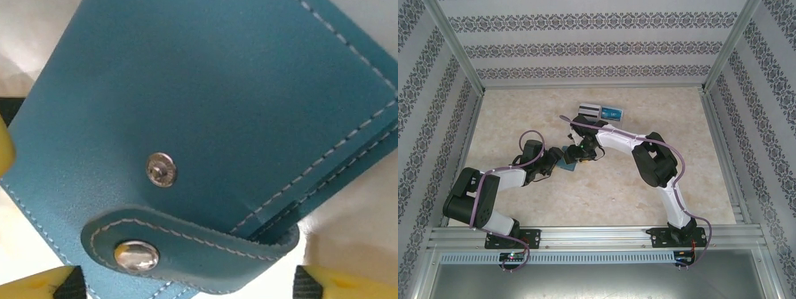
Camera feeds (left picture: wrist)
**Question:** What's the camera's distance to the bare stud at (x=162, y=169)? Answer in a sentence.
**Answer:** Seen from the camera, the bare stud at (x=162, y=169) lies at a depth of 8.9 centimeters.

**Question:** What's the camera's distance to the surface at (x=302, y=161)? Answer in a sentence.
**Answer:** Seen from the camera, the surface at (x=302, y=161) lies at a depth of 7.5 centimeters.

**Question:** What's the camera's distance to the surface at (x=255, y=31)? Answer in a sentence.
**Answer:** Seen from the camera, the surface at (x=255, y=31) lies at a depth of 7.1 centimeters.

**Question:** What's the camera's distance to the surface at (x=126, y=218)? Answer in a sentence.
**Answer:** Seen from the camera, the surface at (x=126, y=218) lies at a depth of 7.2 centimeters.

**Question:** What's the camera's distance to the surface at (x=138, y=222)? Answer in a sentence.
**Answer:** Seen from the camera, the surface at (x=138, y=222) lies at a depth of 7.2 centimeters.

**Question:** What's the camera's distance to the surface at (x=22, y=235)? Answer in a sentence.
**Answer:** Seen from the camera, the surface at (x=22, y=235) lies at a depth of 15.5 centimeters.

